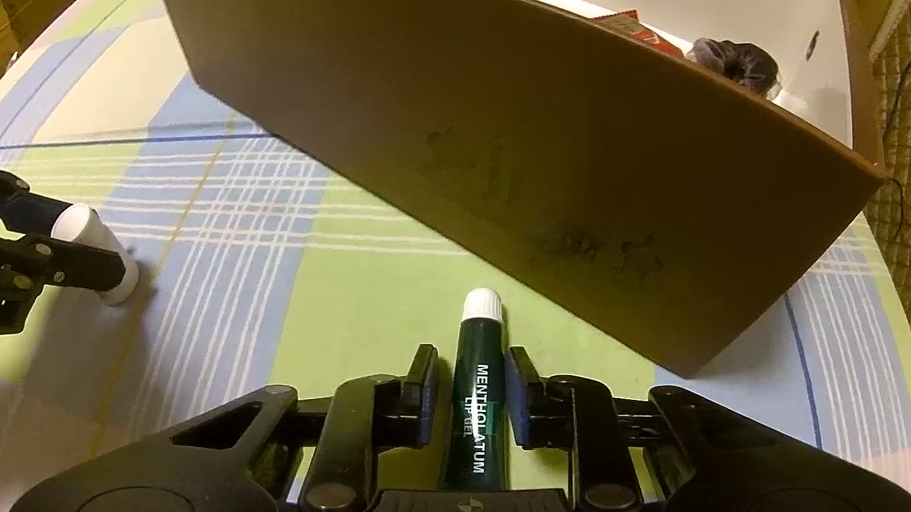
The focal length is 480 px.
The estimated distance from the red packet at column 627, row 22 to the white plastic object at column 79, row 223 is 13 inches.
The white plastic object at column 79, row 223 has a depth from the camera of 6 inches.
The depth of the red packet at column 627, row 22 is 11 inches.
